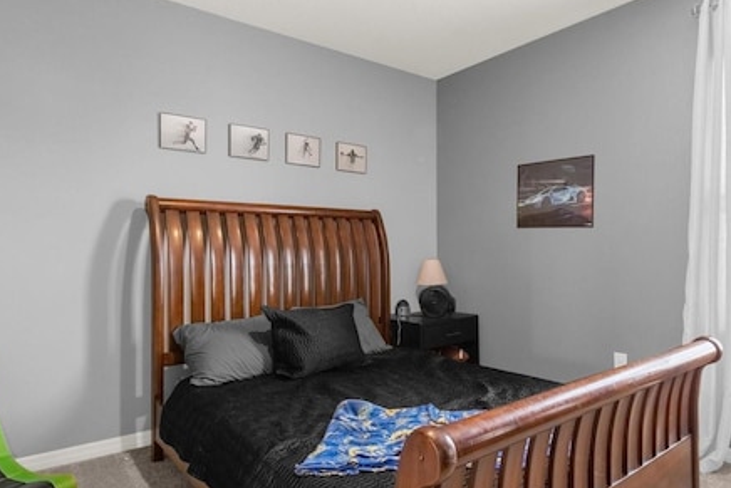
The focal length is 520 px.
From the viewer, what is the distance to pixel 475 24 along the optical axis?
11.5 ft

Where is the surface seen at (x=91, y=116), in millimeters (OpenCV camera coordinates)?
(-1547, -727, 3118)

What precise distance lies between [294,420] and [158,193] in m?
1.85

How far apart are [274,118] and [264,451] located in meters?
2.49

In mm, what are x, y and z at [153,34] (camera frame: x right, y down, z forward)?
(-1279, -1280, 3304)

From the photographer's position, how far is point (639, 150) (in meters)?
3.07

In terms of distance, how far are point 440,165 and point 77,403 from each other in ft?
10.5

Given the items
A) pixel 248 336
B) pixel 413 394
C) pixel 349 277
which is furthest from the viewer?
pixel 349 277

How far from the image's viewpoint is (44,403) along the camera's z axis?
299 cm

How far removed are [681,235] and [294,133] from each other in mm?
2664

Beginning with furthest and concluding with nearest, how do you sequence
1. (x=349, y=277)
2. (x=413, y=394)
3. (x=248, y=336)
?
1. (x=349, y=277)
2. (x=248, y=336)
3. (x=413, y=394)

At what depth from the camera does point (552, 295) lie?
11.8 ft

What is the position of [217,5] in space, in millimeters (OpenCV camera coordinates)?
(-926, -1510, 3392)

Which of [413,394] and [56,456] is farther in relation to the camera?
[56,456]

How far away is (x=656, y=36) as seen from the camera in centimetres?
297

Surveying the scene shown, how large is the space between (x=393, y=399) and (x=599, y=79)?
2.46 metres

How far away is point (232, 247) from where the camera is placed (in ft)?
11.0

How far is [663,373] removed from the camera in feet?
5.78

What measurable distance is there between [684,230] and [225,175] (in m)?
2.90

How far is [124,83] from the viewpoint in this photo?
3.22 m

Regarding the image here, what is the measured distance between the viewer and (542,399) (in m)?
1.35

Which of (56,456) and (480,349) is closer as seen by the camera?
(56,456)
